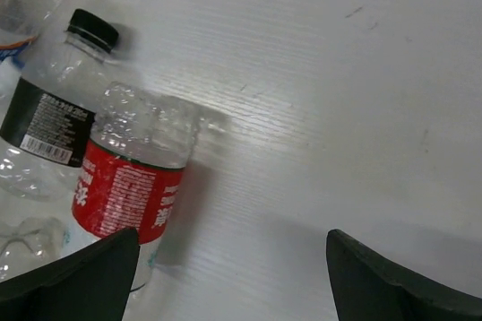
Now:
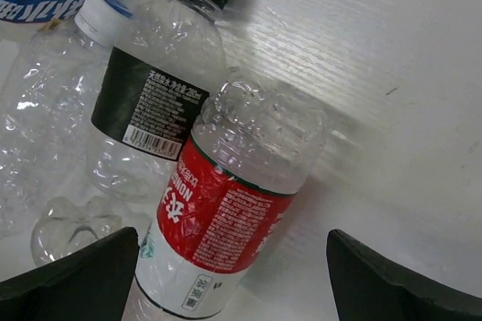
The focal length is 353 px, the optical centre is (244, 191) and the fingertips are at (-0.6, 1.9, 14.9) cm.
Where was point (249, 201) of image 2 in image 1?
[135, 174]
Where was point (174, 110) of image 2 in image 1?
[63, 124]
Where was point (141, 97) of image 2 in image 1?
[35, 113]
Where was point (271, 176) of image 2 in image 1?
[150, 153]
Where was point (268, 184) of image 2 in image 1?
[148, 159]
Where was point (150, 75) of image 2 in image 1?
[42, 97]
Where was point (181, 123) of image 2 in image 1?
[70, 135]
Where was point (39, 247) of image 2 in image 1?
out of view
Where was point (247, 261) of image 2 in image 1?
[150, 234]
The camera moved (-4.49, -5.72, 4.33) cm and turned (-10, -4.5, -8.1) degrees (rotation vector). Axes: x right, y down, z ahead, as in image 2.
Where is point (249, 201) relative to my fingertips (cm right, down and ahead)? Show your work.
Match in image 1: (135, 174)
Lens distortion: small
With the camera's turn undone = (135, 174) rotated by (10, 4.5, 8.1) degrees = (170, 99)
Disparity in y = 99 - 201 = -102 px
Pixels from centre = 99 - 191 = -92 px
Depth = (focal length * move down - pixels from centre * move ahead) / disparity = (353 * (-5.72) - (-92) * 4.33) / (-102) = (-2019.16 - (-398.36)) / (-102) = -1620.8 / (-102) = 15.9 cm
Right of the camera = (x - centre x) * depth / focal length = (249 - 244) * 15.9 / 353 = 0.2 cm
Down from the camera = (y - centre y) * depth / focal length = (201 - 191) * 15.9 / 353 = 0.5 cm
From the fingertips = (right, down, depth) - fingertips = (0.2, 0.5, 15.9) - (-0.6, 1.9, 14.9) = (0.8, -1.4, 1.0) cm
Between the fingers? no
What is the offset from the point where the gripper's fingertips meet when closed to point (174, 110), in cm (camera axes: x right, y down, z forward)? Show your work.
Match in image 1: (63, 124)
Lens distortion: small
With the camera's turn undone = (63, 124) rotated by (10, 4.5, 8.1) degrees = (103, 37)
Disparity in y = 37 - 110 = -73 px
Pixels from centre = 37 - 191 = -154 px
Depth = (focal length * move down - pixels from centre * move ahead) / disparity = (353 * (-5.72) - (-154) * 4.33) / (-73) = (-2019.16 - (-666.82)) / (-73) = -1352.34 / (-73) = 18.5 cm
Right of the camera = (x - centre x) * depth / focal length = (174 - 244) * 18.5 / 353 = -3.7 cm
Down from the camera = (y - centre y) * depth / focal length = (110 - 191) * 18.5 / 353 = -4.2 cm
From the fingertips = (right, down, depth) - fingertips = (-3.7, -4.2, 18.5) - (-0.6, 1.9, 14.9) = (-3.1, -6.1, 3.6) cm
Between the fingers? no
